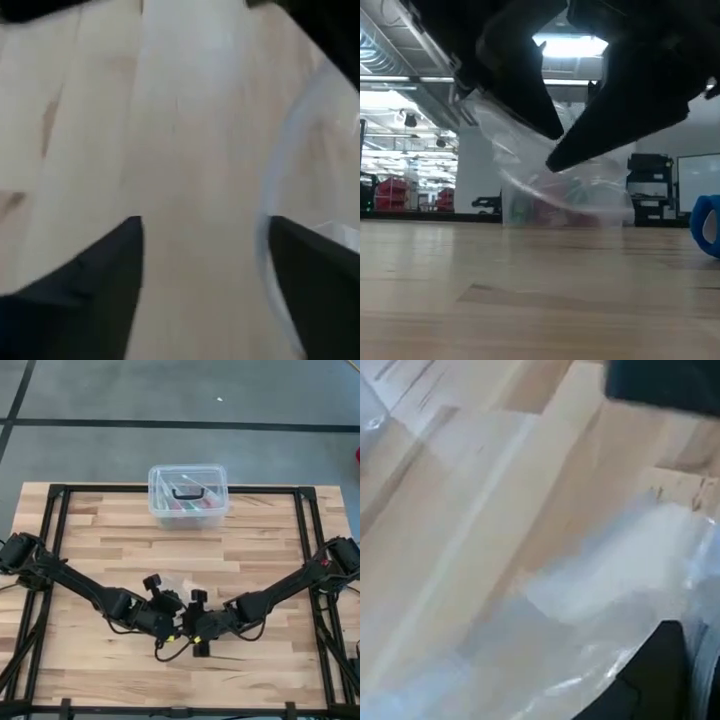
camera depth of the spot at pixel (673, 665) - 7.6 centimeters.
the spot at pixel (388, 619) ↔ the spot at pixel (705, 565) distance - 18.1 centimeters.
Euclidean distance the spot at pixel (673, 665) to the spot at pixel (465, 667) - 17.7 centimeters.
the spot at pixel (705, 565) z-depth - 21.0 centimeters.
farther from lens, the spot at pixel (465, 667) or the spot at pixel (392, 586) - The spot at pixel (392, 586).
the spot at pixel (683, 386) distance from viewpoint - 9.0 centimeters.
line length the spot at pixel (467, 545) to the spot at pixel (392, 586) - 5.0 centimeters.
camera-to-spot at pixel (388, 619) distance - 27.6 centimeters.
